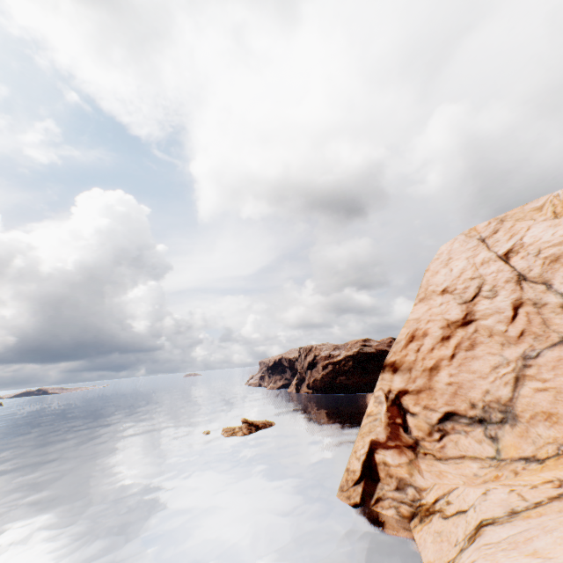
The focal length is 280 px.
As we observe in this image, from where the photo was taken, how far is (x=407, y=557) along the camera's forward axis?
1783cm

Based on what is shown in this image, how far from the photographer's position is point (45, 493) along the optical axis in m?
32.3

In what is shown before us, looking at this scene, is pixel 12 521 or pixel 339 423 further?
pixel 339 423

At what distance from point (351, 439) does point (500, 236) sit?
3403 centimetres

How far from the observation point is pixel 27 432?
228ft

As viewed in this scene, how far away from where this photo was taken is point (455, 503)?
19000 millimetres

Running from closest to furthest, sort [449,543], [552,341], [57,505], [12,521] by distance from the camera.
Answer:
1. [449,543]
2. [552,341]
3. [12,521]
4. [57,505]

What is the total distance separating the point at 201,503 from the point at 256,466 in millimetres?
9135

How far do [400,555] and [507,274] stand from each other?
27.8 metres

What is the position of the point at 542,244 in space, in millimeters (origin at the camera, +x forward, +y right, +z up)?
(28484, 26393, 3694)

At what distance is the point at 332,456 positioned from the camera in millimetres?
35594

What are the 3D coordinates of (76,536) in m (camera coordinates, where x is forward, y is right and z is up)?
(23.34, -16.96, -21.12)

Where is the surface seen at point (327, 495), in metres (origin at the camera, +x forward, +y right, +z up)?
(26.22, 4.30, -19.95)

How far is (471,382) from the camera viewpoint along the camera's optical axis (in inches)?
1120

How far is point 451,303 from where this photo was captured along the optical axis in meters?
34.3

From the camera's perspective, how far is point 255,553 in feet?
63.3

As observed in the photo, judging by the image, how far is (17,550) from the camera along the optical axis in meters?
22.1

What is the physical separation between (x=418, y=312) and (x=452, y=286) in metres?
5.24

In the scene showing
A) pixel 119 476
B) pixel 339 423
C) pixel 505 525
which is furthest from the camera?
pixel 339 423

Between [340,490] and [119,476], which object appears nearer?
[340,490]

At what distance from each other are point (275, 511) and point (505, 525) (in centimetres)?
1734

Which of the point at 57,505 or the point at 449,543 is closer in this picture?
the point at 449,543

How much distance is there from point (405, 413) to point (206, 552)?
22863mm
